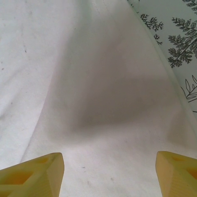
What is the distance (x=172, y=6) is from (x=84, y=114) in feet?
0.325

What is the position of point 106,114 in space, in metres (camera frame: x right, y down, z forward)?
(0.006, 0.012, 0.121)

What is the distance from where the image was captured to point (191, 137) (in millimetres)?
102

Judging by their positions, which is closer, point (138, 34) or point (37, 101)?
point (138, 34)

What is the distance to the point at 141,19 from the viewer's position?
0.110 m

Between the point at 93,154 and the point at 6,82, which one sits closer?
the point at 93,154

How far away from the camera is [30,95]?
0.143 m

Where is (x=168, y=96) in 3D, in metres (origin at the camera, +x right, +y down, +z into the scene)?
(0.048, -0.001, 0.106)

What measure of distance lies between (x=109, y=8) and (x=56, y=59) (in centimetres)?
5.7

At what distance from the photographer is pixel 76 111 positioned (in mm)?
129

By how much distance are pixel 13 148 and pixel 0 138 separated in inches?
0.65

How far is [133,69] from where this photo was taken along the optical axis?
0.371 ft

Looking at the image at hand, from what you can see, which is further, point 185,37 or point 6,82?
point 6,82

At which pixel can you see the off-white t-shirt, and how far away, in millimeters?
[99,103], 122 millimeters

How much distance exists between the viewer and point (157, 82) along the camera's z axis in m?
0.108

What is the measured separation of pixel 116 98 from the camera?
0.387 ft

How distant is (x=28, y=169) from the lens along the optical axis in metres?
0.073

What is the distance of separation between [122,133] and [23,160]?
0.312 feet
